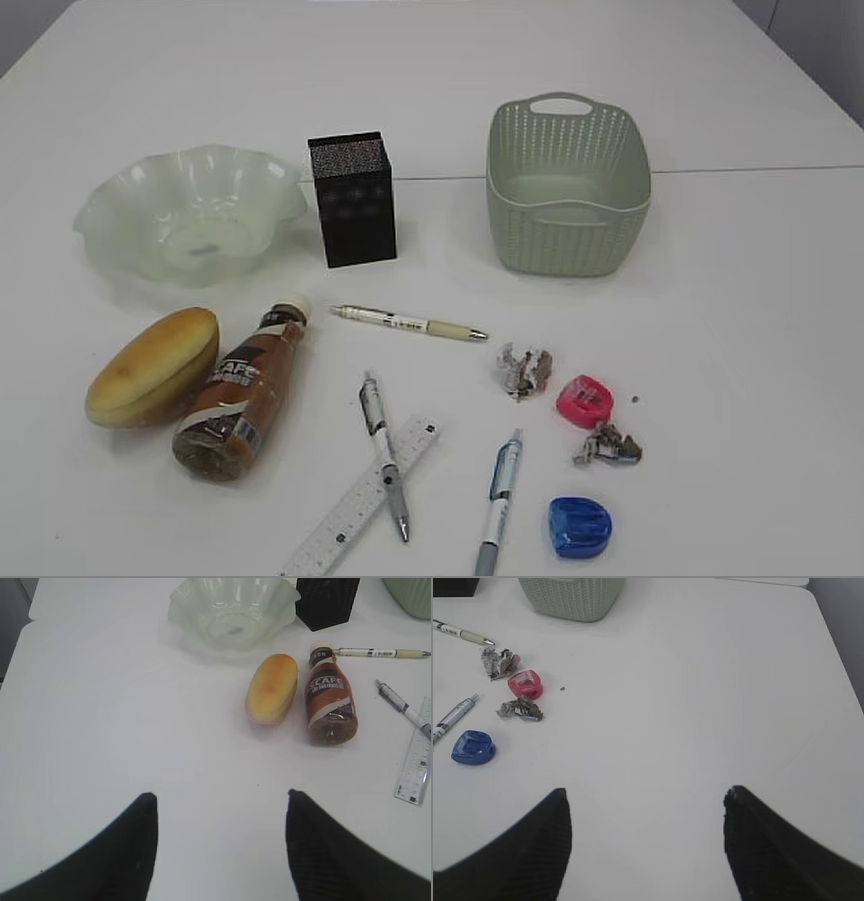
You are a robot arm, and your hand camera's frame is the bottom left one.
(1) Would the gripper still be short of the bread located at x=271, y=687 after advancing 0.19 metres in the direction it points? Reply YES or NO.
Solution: YES
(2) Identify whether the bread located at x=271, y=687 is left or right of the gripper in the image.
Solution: right
